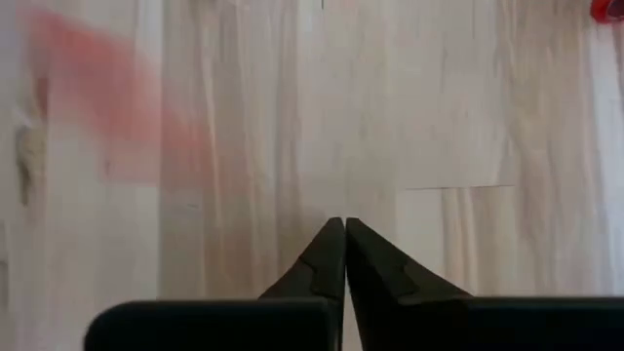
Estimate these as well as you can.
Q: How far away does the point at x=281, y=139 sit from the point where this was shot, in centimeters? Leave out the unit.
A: 11.9
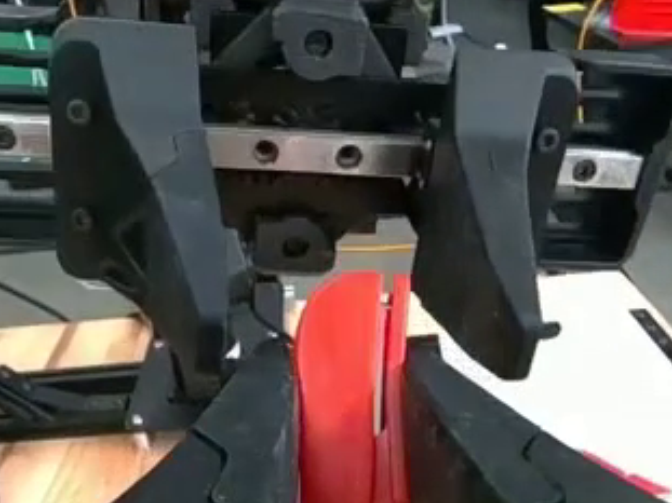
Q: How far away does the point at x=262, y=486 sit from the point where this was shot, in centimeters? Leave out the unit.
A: 6.3
